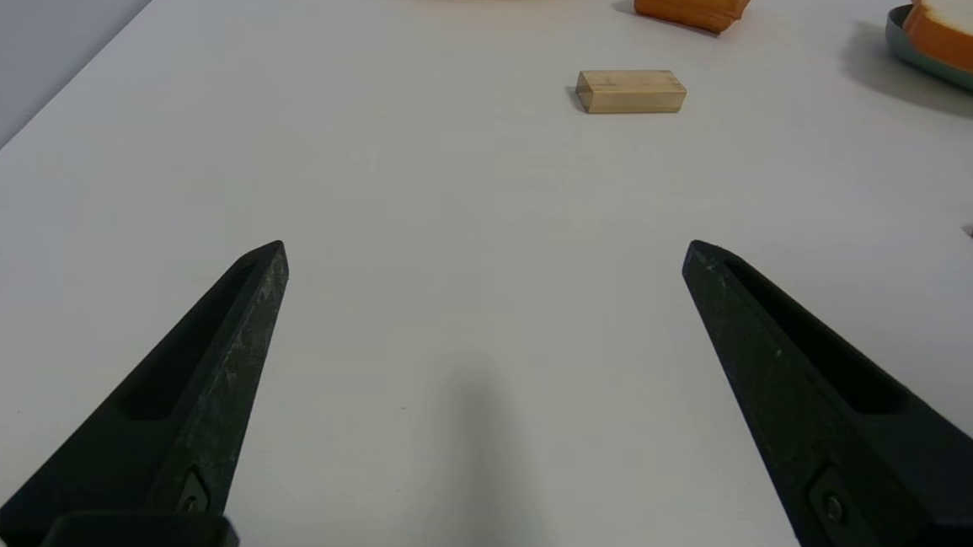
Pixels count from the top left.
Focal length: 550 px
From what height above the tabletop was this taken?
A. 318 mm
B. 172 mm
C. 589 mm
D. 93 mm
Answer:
B
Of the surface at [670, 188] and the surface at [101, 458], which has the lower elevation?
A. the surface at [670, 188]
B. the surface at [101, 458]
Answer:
A
